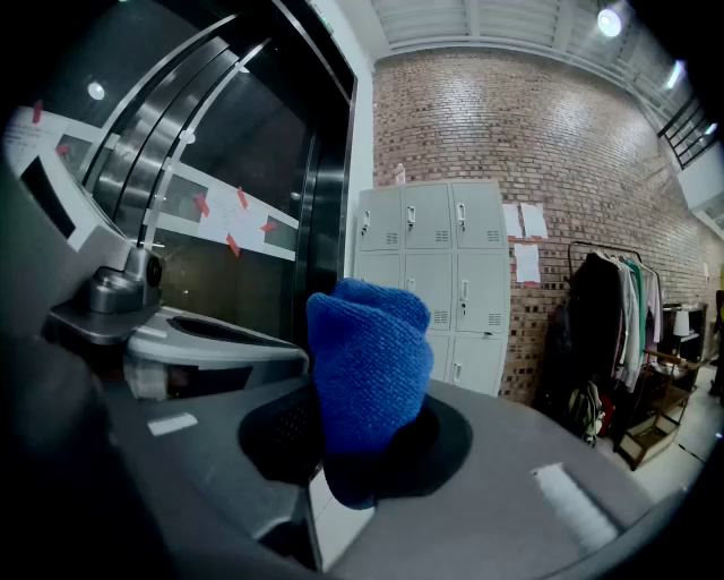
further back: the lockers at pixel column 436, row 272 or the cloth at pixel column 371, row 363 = The lockers
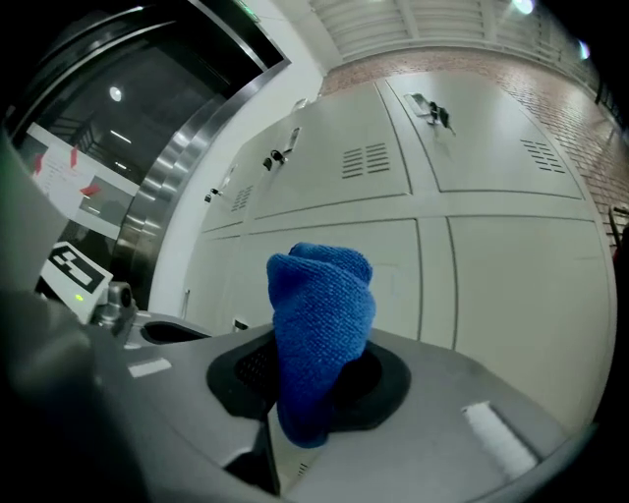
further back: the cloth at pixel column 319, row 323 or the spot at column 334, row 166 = The spot at column 334, row 166
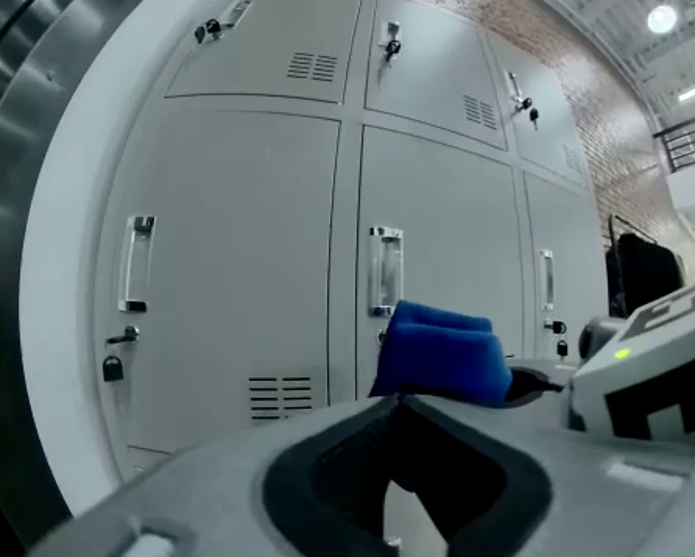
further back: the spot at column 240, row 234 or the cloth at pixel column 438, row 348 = The spot at column 240, row 234
